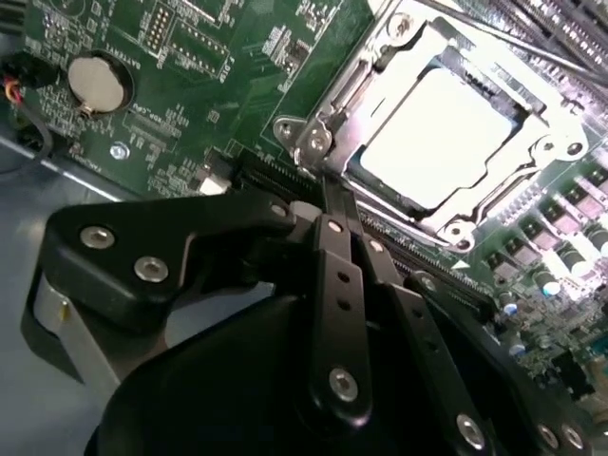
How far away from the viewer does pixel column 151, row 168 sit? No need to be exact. 6 inches
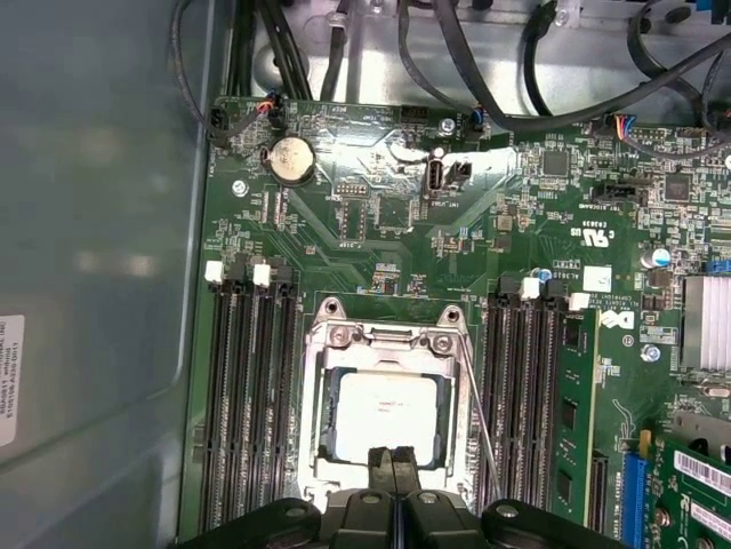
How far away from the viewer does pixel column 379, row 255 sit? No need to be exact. 8 inches
